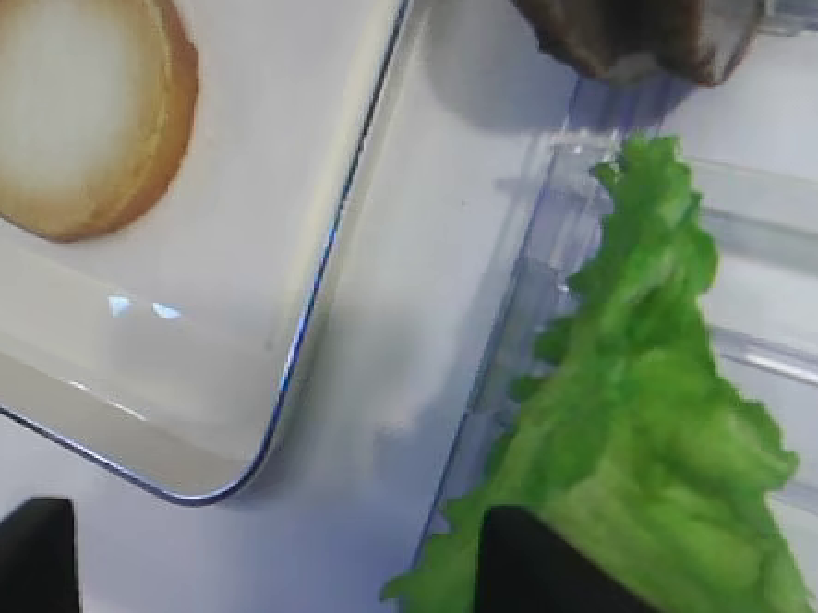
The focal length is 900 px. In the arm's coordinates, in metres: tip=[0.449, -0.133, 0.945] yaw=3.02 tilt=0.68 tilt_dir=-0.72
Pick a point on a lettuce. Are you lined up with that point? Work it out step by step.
Lettuce: pixel (636, 447)
Where the gripper would land if lowered straight down: (486, 481)
Error right in the picture ~ 0.033 m
Error up in the picture ~ 0.011 m
Picture right, in the arm's axes = (cos(yaw), sin(yaw)) = (cos(3.02), sin(3.02)) = (-0.993, 0.121)
Picture up, in the arm's axes = (-sin(yaw), cos(yaw)) = (-0.121, -0.993)
Move = error right * picture right + error up * picture up = 0.033 * (-0.993, 0.121) + 0.011 * (-0.121, -0.993) = (-0.034, -0.007) m
New position = tip + move = (0.449, -0.133) + (-0.034, -0.007) = (0.415, -0.140) m
Length of the move = sqrt((-0.034)**2 + (-0.007)**2) = 0.035 m
Lined up (within 0.02 m)? 0.035 >= 0.02, so no
